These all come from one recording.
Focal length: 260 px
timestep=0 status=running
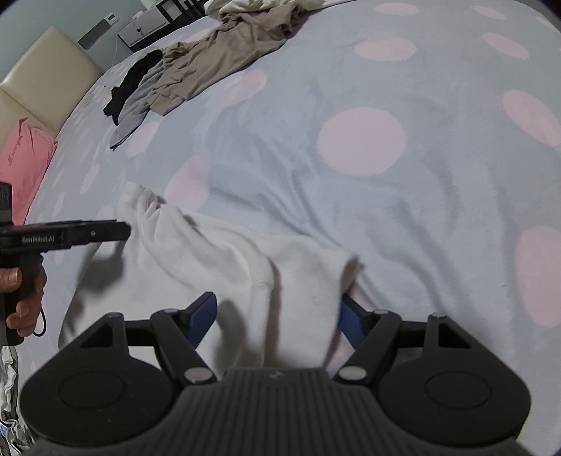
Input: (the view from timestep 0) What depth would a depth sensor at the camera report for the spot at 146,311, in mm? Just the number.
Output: 205
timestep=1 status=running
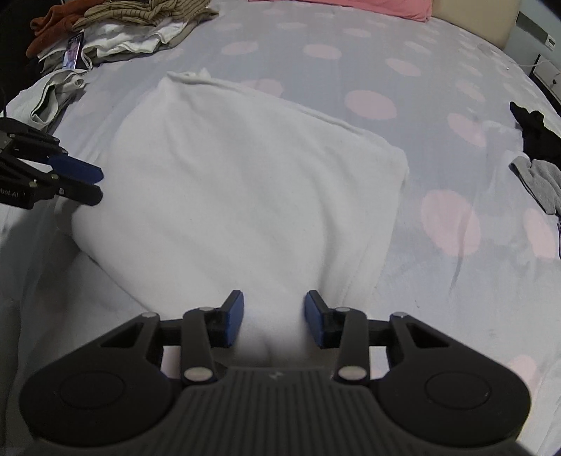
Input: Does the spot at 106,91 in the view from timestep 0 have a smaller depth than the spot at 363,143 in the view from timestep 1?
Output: Nope.
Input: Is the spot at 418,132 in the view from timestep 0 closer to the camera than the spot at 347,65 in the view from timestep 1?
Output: Yep.
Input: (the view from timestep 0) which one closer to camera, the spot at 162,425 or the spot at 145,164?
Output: spot at 162,425
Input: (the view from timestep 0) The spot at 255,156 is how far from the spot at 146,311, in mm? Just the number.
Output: 171
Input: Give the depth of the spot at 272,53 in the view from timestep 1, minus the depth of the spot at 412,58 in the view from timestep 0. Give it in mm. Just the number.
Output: 161
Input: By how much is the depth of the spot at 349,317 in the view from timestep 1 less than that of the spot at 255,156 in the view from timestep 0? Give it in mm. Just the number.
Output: 136
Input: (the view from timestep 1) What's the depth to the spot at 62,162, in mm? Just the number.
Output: 164
